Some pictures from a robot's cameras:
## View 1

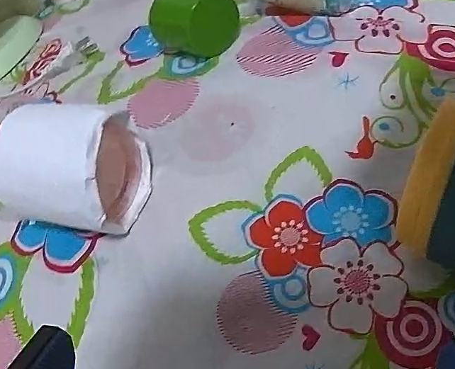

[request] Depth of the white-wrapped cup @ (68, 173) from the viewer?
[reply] 18.9 cm
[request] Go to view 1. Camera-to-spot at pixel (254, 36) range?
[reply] 30.7 cm
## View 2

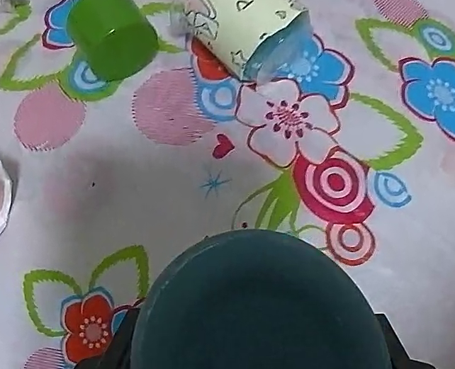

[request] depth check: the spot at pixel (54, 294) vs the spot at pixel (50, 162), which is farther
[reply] the spot at pixel (50, 162)
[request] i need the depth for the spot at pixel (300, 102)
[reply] 28.6 cm
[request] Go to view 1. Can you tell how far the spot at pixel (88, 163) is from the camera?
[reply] 18.7 cm
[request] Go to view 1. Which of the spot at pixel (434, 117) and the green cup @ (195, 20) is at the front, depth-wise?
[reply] the spot at pixel (434, 117)
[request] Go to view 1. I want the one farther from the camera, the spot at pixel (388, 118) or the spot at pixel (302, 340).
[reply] the spot at pixel (388, 118)
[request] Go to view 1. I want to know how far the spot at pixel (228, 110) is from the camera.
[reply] 26.2 cm
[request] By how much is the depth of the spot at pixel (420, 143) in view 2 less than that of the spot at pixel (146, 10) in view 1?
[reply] 13.0 cm
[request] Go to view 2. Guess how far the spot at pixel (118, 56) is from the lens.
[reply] 26.9 cm
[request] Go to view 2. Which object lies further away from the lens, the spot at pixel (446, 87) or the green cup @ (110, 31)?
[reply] the spot at pixel (446, 87)
